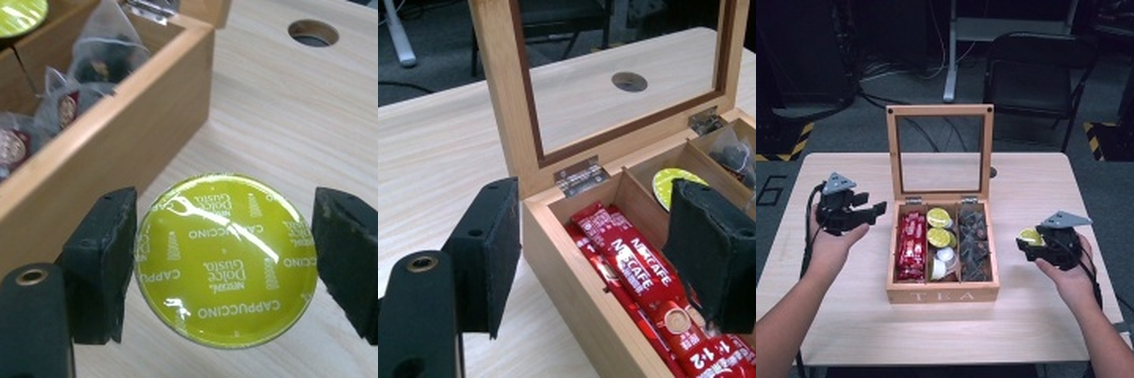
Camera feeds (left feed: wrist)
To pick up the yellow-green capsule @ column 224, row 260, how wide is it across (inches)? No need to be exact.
The yellow-green capsule @ column 224, row 260: about 2 in.
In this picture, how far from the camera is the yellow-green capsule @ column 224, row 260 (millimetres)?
86 mm from the camera.
